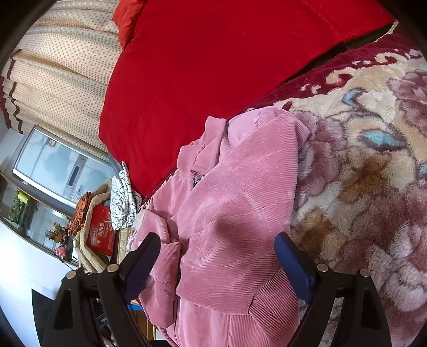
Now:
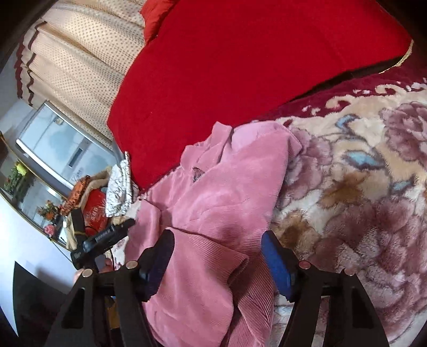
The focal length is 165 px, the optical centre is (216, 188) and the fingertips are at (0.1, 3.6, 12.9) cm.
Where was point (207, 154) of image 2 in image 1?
[203, 153]
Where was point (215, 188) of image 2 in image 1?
[218, 193]
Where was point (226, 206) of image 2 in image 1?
[233, 213]
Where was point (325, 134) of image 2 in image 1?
[333, 114]
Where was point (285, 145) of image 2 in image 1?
[292, 134]
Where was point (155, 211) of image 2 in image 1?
[160, 220]
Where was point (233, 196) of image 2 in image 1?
[239, 201]
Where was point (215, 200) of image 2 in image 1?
[219, 208]
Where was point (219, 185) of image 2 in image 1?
[222, 189]
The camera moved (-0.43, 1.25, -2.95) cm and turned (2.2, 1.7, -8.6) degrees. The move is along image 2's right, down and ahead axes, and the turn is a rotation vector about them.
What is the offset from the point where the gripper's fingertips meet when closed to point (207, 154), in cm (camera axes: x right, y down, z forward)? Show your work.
Same point in image 1: (203, 153)
Lens distortion: small
Corrected for the turn = (203, 153) rotated by (-2.2, -1.7, 8.6) degrees = (203, 158)
Disparity in x = 203 - 207 = -4 px, too small to triangulate
Depth by eye ≈ 29.3 cm
Right of the camera = (x - centre x) * depth / focal length = (207 - 216) * 29.3 / 165 = -1.6 cm
Down from the camera = (y - centre y) * depth / focal length = (154 - 188) * 29.3 / 165 = -6.0 cm
Offset = (right, down, depth) - fingertips = (-1.6, -6.0, 29.3) - (0.1, 3.6, 12.9) = (-1.7, -9.6, 16.4) cm
Is that point where the fingertips would close? no
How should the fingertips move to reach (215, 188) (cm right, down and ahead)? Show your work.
Same point in image 1: (218, 193)
Lens distortion: small
Corrected for the turn = (218, 193) rotated by (-2.2, -1.7, 8.6) degrees = (212, 199)
Disparity in y = 199 - 188 = 11 px
Pixels from centre = 199 - 188 = 11 px
Depth = (focal length * move down - pixels from centre * move ahead) / disparity = (165 * 1.25 - 11 * (-2.95)) / 11 = (206.25 - (-32.45)) / 11 = 238.7 / 11 = 21.7 cm
Right of the camera = (x - centre x) * depth / focal length = (215 - 216) * 21.7 / 165 = -0.1 cm
Down from the camera = (y - centre y) * depth / focal length = (188 - 188) * 21.7 / 165 = 0.0 cm
Offset = (right, down, depth) - fingertips = (-0.1, 0.0, 21.7) - (0.1, 3.6, 12.9) = (-0.2, -3.6, 8.8) cm
Is that point where the fingertips would close? no
